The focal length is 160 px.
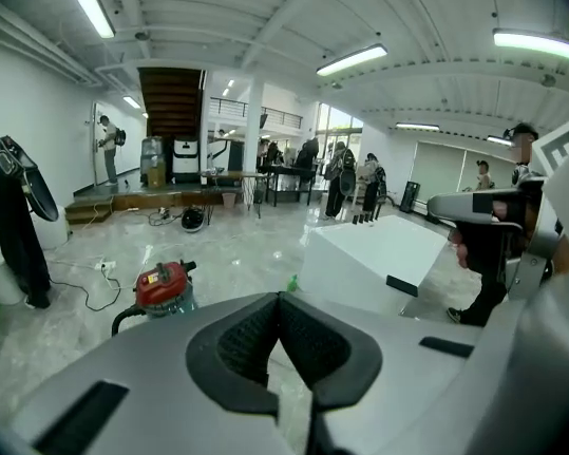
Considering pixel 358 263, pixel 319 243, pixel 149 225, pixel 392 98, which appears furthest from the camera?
pixel 392 98

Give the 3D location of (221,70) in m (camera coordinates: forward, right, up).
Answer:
(2.008, -1.134, 2.851)

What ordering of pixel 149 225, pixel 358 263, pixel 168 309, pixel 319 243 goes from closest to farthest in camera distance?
pixel 168 309 → pixel 358 263 → pixel 319 243 → pixel 149 225

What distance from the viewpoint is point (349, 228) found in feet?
4.19

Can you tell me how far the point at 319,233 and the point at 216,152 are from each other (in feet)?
10.01

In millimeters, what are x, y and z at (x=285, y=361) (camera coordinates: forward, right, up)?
(808, 13, -794)

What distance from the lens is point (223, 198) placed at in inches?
118.80

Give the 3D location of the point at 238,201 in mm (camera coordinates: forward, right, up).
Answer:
(3294, -990, 558)

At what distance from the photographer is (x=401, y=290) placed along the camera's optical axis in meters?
0.65

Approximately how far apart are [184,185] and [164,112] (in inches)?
80.52

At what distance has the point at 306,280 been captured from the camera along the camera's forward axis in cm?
130.2

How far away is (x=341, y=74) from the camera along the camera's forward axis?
88.02 inches

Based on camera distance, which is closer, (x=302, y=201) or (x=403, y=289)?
(x=403, y=289)

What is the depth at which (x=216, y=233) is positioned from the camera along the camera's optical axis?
6.678 ft

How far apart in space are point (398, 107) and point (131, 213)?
20.622ft

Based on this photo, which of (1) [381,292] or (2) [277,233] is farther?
(2) [277,233]

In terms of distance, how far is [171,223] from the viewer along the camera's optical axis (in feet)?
6.84

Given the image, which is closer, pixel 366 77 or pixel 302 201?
pixel 366 77

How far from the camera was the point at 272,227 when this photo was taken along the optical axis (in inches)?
97.08

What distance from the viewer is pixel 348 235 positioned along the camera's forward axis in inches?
45.03

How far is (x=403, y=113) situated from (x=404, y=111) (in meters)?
0.11

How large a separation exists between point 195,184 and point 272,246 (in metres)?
2.55

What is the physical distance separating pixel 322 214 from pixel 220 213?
202.7cm
